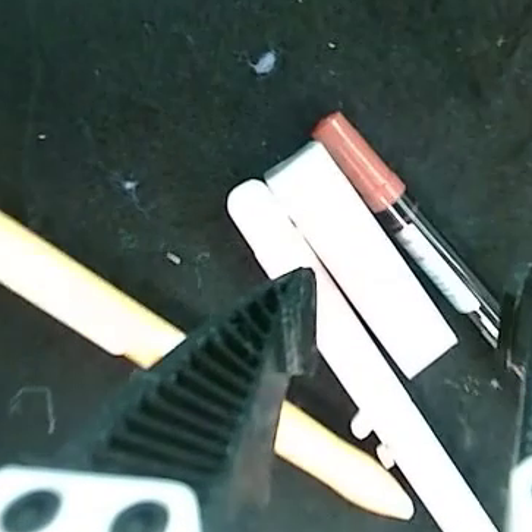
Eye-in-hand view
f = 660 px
Along the camera's axes, how far is it from the red cap at (362, 156) to the white eraser at (358, 264) in each of left/right, up/down and forward/back?
Answer:
0.1 centimeters to the left, 2.8 centimeters down, 0.1 centimeters back
So if the white pen at (351, 352) were to go to where the red cap at (362, 156) is, what's that move in the camera's left/right, up/down and forward/back?
Answer:
0.3 centimeters to the right, 5.1 centimeters up, 0.1 centimeters back
